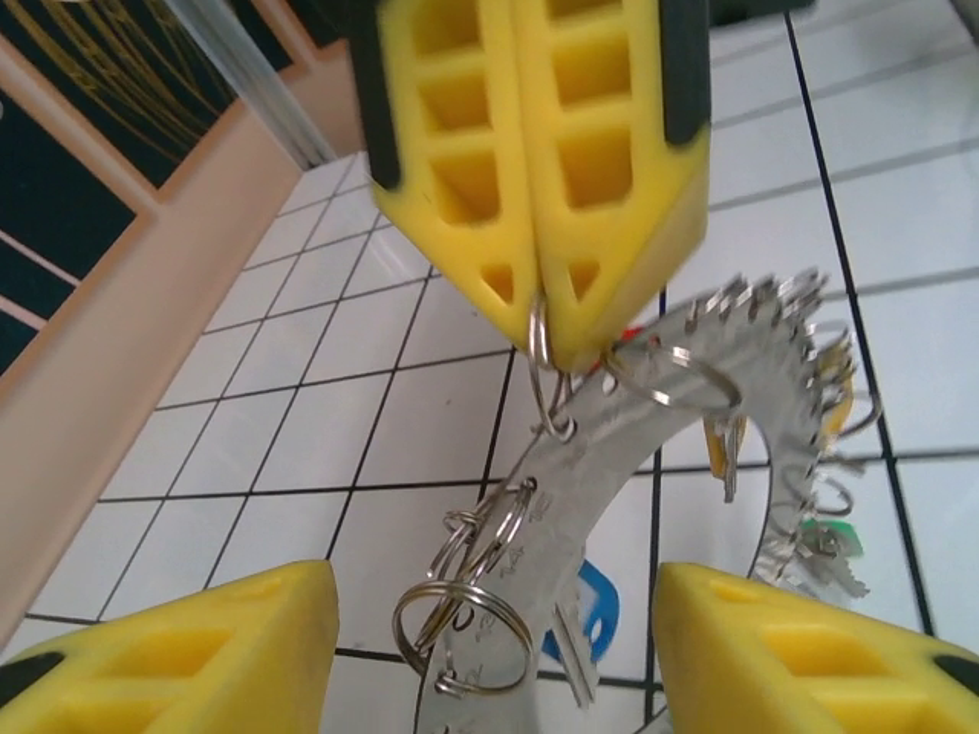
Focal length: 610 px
Lateral shift needed to align the end effector with the tile located at column 321, row 442?
Left by 0.124 meters
Checking: how far is the tile located at column 321, row 442 from my camera right now?
Approximately 0.444 meters
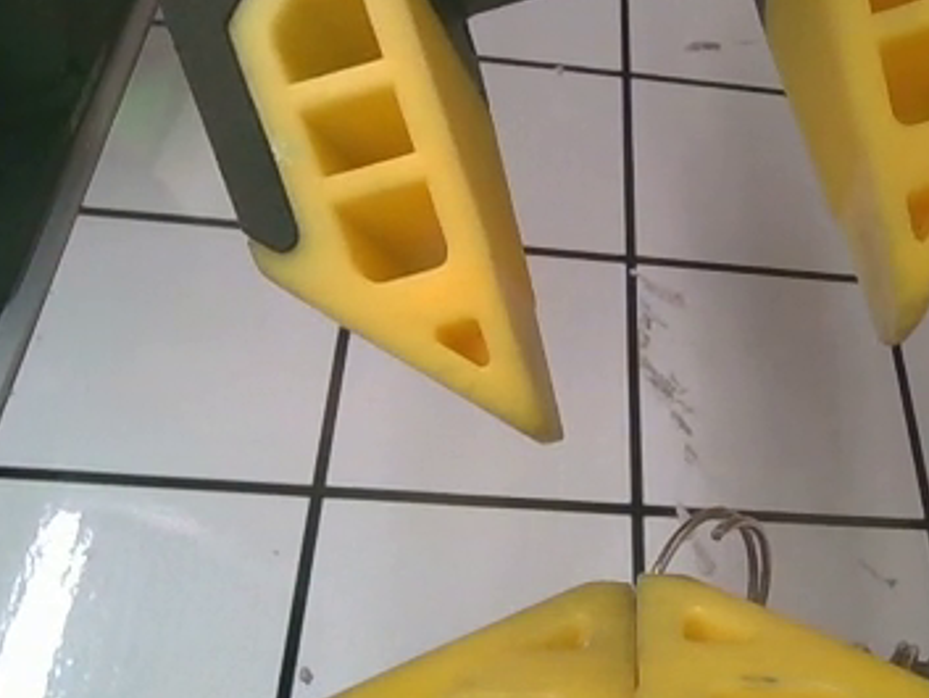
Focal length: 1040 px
Lateral shift needed to align the end effector with the tile located at column 175, row 364?
Left by 0.146 meters
Checking: how far is the tile located at column 175, row 364 from my camera right now?
Approximately 0.336 meters
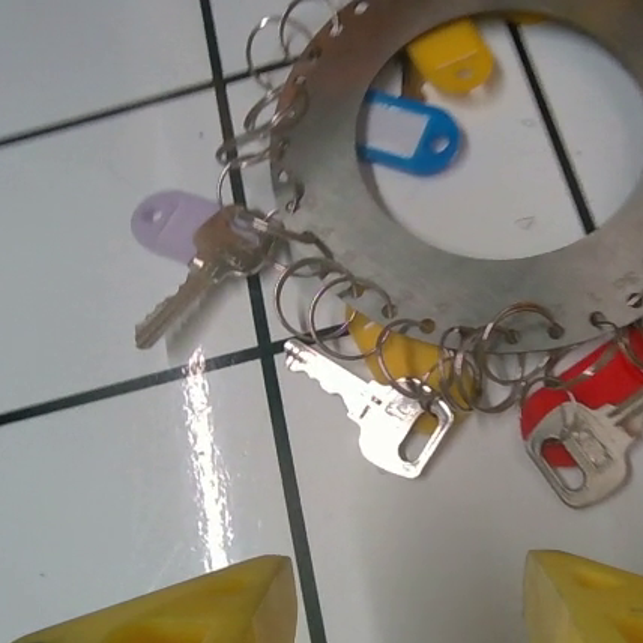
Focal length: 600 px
Lateral shift needed to align the end effector with the yellow key tag located at column 451, row 56?
Right by 0.015 meters
Checking: how far is the pale lilac tag located at column 167, row 218 from my camera right now?
Approximately 0.188 meters
